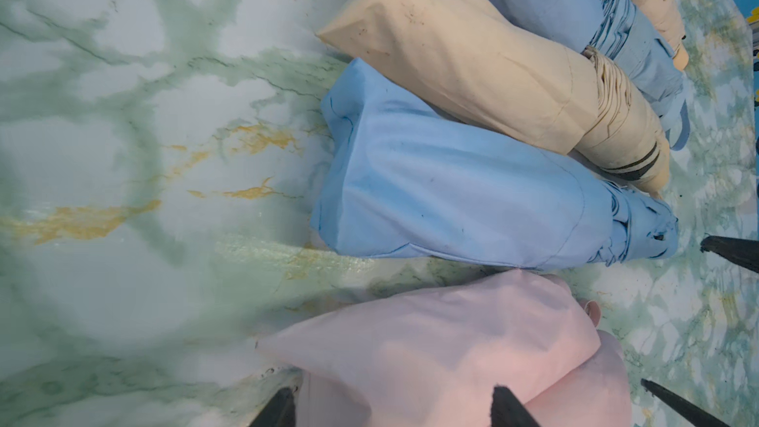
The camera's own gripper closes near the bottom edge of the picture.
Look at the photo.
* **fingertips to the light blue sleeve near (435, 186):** 79 mm.
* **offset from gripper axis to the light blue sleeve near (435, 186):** 21 mm to the right, 38 mm up.
